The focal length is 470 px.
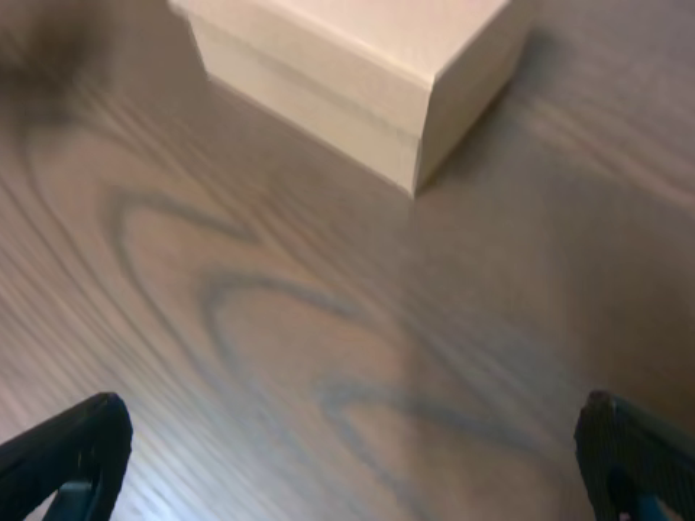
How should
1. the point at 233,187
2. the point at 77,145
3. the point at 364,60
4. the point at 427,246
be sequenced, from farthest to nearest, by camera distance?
1. the point at 77,145
2. the point at 233,187
3. the point at 427,246
4. the point at 364,60

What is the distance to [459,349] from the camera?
0.868 ft

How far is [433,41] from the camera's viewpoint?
225 millimetres

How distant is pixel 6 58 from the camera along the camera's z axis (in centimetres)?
37.8

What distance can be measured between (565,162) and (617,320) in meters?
0.112

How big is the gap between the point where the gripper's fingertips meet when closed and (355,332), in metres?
0.176

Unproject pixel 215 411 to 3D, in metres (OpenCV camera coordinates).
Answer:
(-0.072, 0.082, 0.255)

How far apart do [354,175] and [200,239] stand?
10.9 cm

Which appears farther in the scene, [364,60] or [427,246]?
[427,246]

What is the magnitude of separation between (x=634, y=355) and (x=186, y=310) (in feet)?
0.846

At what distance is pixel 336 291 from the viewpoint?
28.2 cm

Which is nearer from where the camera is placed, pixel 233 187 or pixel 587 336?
pixel 587 336

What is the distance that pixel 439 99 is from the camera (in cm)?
23.4

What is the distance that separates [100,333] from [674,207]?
1.194 feet

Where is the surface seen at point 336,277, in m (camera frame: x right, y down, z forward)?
(-0.007, 0.010, 0.286)

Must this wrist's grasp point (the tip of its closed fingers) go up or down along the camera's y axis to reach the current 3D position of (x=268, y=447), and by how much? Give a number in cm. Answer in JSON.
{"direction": "down", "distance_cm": 6.4}

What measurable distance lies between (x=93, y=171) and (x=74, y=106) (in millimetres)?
68

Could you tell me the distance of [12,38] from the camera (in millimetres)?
388

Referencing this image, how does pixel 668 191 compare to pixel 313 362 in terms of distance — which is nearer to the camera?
pixel 313 362

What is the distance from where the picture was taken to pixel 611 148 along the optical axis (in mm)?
319

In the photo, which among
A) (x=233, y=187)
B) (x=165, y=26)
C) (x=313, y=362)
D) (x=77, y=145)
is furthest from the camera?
(x=165, y=26)

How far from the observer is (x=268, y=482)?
239 millimetres

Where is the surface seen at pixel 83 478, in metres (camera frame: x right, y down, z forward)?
(-0.048, 0.040, 0.085)

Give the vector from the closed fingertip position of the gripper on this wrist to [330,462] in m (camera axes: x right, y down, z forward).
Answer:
(-0.008, 0.070, 0.147)

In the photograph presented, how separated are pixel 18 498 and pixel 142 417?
204 millimetres

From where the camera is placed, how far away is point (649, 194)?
0.303 metres

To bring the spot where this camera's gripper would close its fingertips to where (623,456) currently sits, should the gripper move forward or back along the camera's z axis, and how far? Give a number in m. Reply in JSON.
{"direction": "back", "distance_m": 0.018}
